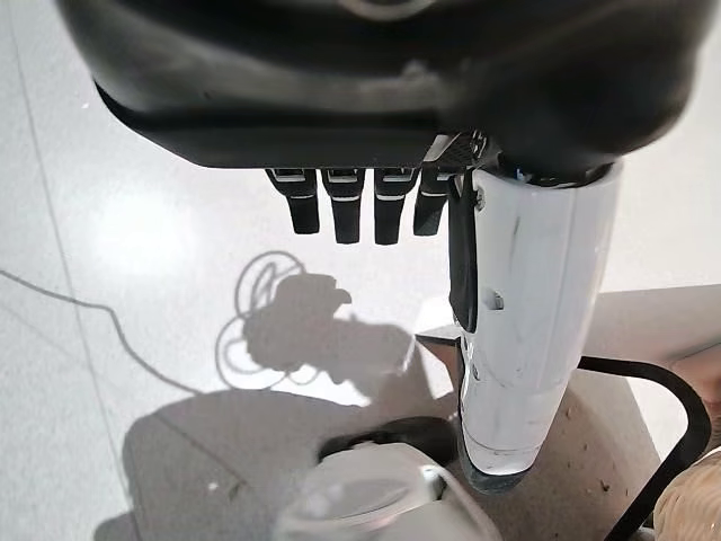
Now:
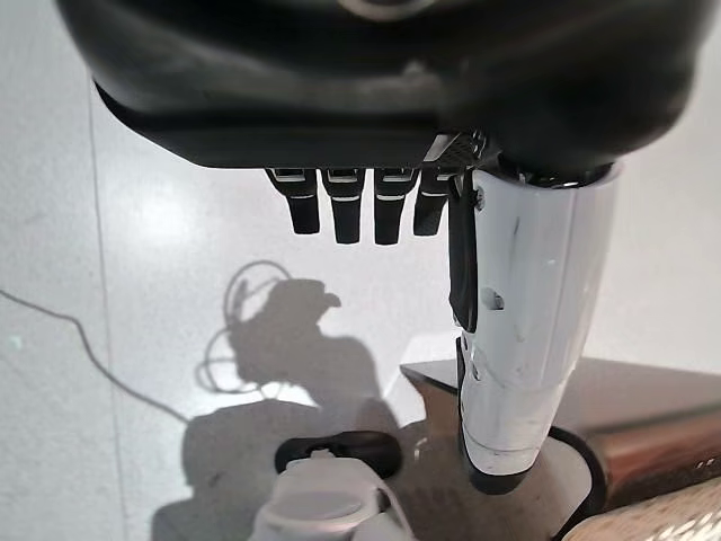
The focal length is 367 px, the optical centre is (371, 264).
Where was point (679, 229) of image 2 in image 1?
out of view
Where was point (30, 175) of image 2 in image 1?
out of view
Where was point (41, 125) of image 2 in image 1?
out of view
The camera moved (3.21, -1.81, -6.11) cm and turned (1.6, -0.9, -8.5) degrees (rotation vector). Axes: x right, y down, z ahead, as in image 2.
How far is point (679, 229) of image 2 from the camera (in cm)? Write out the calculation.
Match in image 1: out of view, so can't triangulate
Estimated depth ≈ 43.4 cm
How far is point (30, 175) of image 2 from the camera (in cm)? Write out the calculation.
Match in image 1: out of view, so can't triangulate
Estimated depth ≈ 34.6 cm
